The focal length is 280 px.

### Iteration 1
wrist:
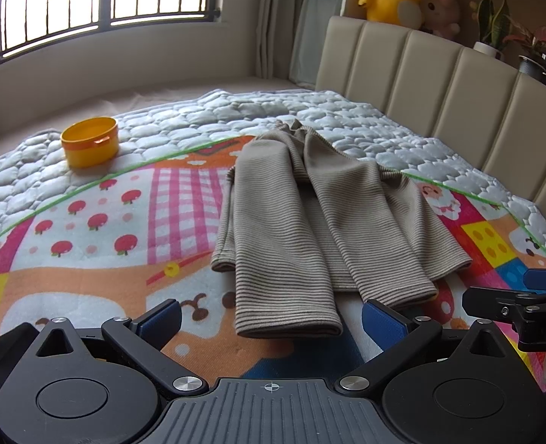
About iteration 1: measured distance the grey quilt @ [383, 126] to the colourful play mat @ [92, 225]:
743mm

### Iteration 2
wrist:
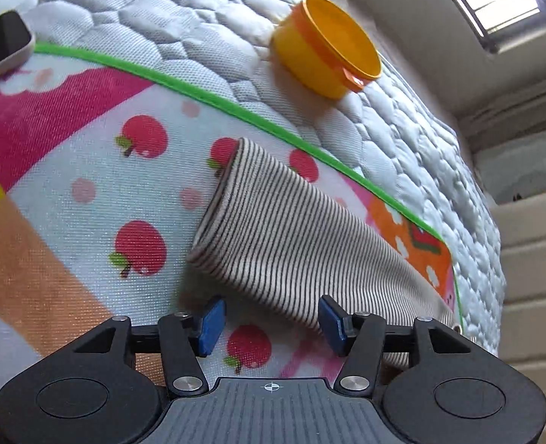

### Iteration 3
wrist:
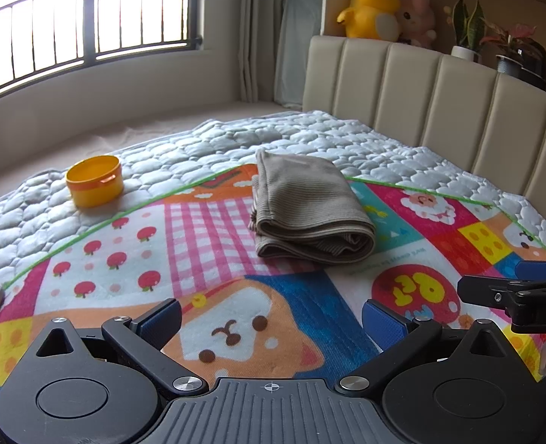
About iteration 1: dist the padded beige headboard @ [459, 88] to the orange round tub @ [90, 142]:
894mm
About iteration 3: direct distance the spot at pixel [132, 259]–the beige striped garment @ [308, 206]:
242mm
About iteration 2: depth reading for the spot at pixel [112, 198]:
131mm
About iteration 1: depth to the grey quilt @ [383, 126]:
734mm
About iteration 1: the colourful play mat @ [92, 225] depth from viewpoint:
310mm
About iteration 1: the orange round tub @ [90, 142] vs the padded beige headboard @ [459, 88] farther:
the padded beige headboard
